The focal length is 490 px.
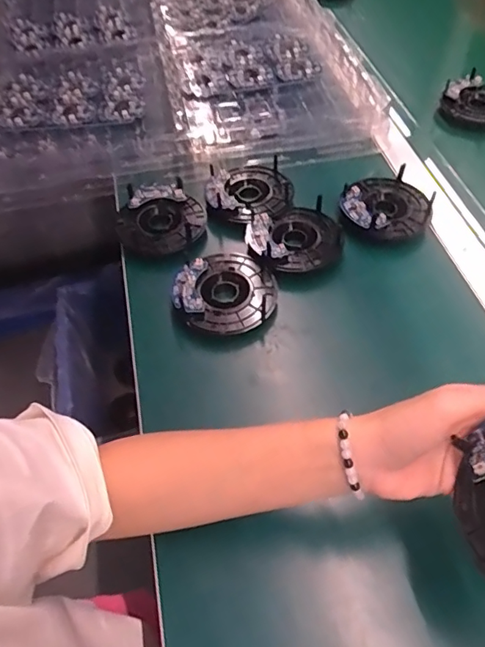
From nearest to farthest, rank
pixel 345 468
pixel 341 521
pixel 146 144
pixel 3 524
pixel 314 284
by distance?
pixel 3 524
pixel 345 468
pixel 341 521
pixel 314 284
pixel 146 144

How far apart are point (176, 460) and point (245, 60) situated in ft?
2.057

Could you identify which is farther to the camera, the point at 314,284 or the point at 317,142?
the point at 317,142

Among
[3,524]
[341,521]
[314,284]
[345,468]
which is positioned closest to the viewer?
[3,524]

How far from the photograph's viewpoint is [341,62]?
0.724 metres

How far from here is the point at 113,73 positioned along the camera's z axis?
0.732 metres

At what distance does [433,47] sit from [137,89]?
2.694 ft

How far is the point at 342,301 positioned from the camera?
48.9 cm

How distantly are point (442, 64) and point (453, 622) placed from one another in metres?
1.220

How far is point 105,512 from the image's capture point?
12.18 inches

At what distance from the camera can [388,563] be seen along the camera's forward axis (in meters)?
0.355

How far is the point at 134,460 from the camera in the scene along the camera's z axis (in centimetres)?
33.9

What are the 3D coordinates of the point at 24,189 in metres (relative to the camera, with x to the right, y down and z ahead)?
(-0.264, -0.162, 0.593)

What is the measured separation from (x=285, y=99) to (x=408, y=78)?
57.5cm

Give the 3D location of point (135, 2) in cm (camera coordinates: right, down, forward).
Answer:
(-20.0, -59.8, 91.1)

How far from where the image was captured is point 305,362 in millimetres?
454

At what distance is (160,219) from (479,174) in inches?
28.94

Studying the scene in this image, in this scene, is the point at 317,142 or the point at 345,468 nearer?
the point at 345,468

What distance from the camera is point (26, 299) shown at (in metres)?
1.311

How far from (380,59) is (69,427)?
104.2cm

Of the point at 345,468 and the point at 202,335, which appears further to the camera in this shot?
the point at 202,335

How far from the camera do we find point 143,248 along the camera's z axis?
1.734 ft

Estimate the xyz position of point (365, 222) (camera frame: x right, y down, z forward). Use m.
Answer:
(0.134, -0.109, 0.531)
